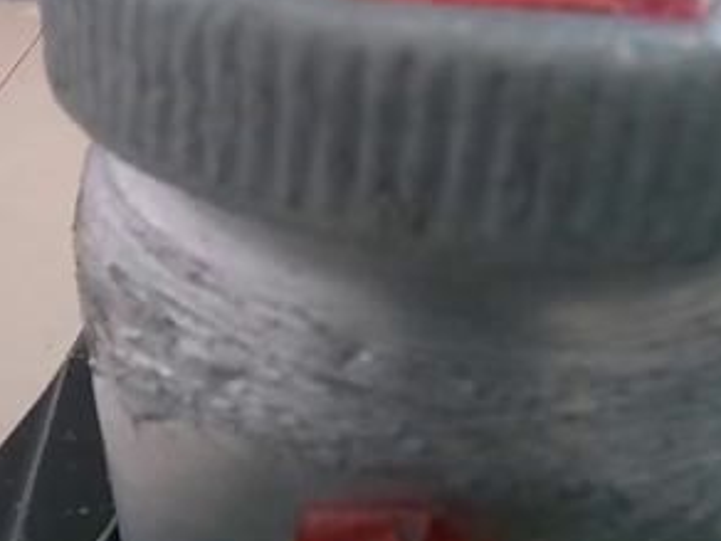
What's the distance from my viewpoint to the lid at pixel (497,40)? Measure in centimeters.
The lid at pixel (497,40) is at a depth of 4.9 centimeters.
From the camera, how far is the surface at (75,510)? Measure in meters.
The camera sees the surface at (75,510) at a depth of 0.063 meters.
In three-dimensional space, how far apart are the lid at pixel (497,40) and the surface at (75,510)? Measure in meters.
The distance of the lid at pixel (497,40) from the surface at (75,510) is about 0.040 meters.
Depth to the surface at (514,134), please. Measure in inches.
Seen from the camera, the surface at (514,134) lies at a depth of 2.0 inches.
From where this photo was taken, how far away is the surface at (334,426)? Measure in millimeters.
In camera coordinates, the surface at (334,426) has a depth of 53 millimeters.
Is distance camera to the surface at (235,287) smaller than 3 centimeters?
No.
